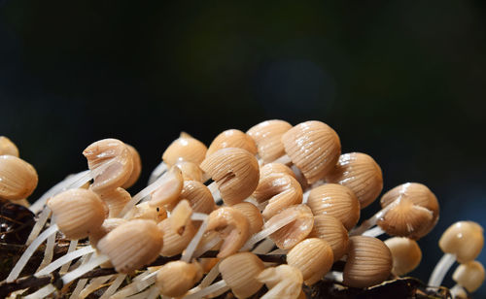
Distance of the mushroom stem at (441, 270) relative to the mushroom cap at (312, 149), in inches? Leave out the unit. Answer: 1.7
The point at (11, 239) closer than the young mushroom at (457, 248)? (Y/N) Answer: Y.
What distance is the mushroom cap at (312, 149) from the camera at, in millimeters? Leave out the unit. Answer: 128
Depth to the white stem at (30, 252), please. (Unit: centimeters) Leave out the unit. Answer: 11.5
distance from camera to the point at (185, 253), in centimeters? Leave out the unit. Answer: 11.1
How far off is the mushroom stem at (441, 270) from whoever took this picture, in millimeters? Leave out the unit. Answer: 152
